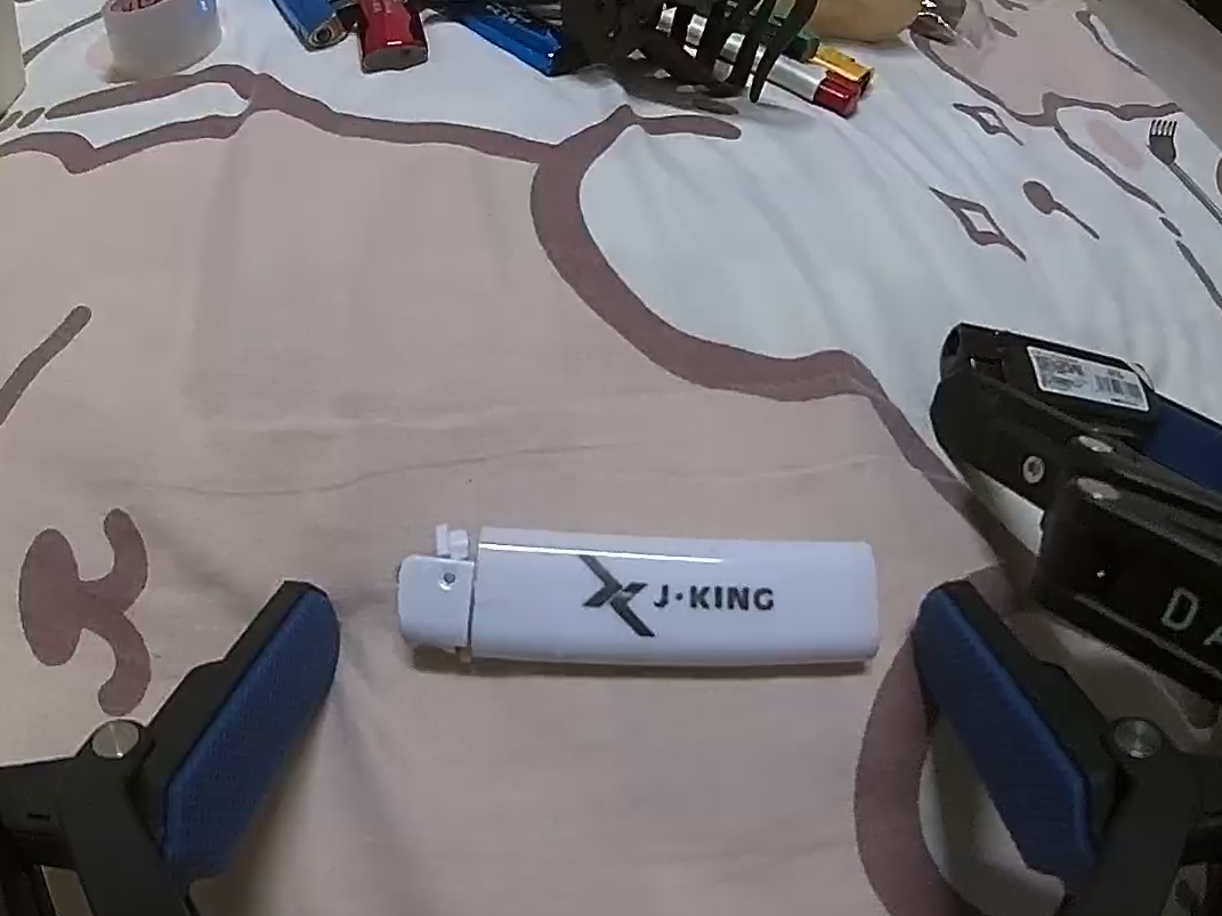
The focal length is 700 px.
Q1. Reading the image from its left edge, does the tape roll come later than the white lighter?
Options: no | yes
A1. no

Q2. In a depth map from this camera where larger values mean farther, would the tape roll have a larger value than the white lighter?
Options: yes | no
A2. yes

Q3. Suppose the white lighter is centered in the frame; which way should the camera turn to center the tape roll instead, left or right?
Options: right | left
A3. left

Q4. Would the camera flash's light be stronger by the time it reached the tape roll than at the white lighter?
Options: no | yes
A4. no

